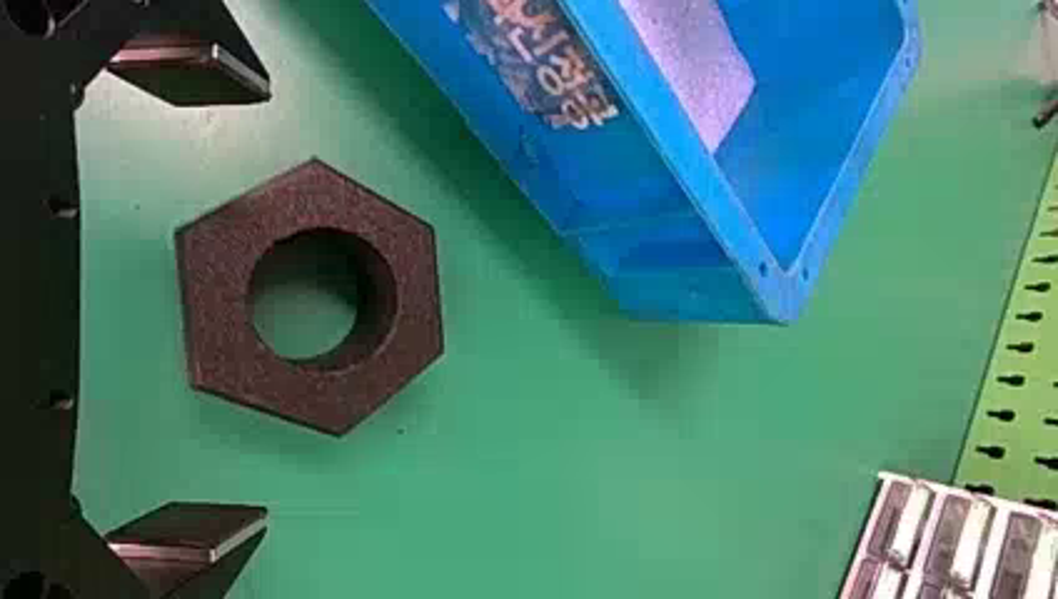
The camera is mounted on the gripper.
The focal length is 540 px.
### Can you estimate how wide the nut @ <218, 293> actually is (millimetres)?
about 84 mm

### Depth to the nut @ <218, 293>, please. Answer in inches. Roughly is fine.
about 7 in

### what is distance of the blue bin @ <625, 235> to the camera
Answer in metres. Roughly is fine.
about 0.27 m

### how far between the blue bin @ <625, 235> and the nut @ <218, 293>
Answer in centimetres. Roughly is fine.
about 18 cm

